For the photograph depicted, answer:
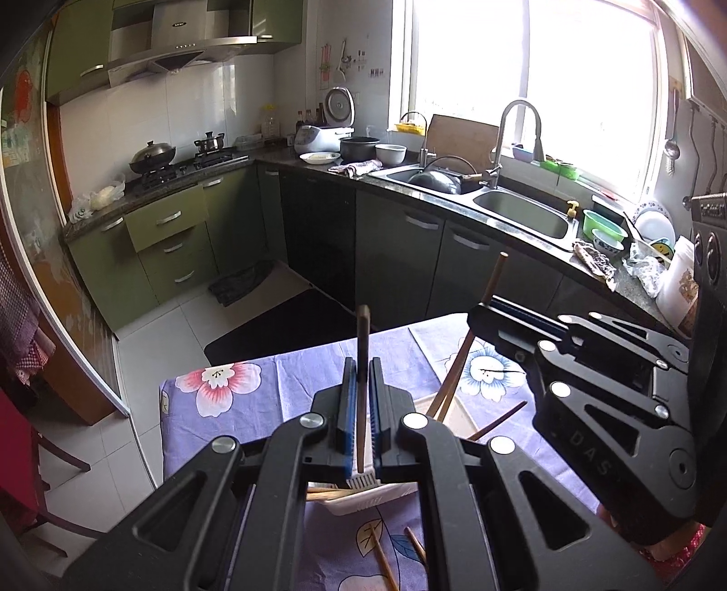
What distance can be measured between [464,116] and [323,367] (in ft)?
4.763

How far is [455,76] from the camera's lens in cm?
107.9

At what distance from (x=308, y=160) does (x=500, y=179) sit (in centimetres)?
92.0

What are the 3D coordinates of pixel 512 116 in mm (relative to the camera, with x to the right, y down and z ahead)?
(722, -864, 975)

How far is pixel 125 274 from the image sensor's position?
117.9 cm

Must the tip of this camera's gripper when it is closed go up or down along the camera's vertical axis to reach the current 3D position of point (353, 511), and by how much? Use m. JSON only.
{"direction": "down", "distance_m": 0.217}

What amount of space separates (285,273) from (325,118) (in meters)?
1.082

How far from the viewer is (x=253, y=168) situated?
149.8cm

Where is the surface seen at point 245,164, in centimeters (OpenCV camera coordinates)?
(-70.0, -81.0, 144.9)

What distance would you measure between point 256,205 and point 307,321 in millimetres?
826

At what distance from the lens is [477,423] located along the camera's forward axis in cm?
36.0

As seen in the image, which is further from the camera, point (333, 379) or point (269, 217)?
point (269, 217)

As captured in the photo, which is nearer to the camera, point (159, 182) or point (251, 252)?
point (159, 182)

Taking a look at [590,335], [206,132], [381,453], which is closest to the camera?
[381,453]

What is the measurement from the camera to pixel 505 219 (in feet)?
2.467

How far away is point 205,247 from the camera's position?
1529 millimetres

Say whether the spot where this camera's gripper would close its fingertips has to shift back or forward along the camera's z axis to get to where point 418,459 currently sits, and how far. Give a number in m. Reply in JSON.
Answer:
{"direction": "back", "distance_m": 0.063}

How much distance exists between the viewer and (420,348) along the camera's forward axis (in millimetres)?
477

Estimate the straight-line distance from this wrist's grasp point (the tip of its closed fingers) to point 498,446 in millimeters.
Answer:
77

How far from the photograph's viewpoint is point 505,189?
3.383 feet

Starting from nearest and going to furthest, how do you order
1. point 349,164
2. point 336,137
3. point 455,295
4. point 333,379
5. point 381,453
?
1. point 381,453
2. point 333,379
3. point 455,295
4. point 349,164
5. point 336,137

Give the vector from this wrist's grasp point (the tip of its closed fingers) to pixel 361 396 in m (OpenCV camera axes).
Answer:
(0.000, 0.010, -0.007)

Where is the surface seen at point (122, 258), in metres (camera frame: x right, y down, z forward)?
(-1.326, -0.221, 1.126)

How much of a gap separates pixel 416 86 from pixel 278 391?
168.3 cm

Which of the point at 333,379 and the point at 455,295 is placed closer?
the point at 333,379

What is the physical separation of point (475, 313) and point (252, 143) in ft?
7.419

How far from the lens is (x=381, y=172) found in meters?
1.083
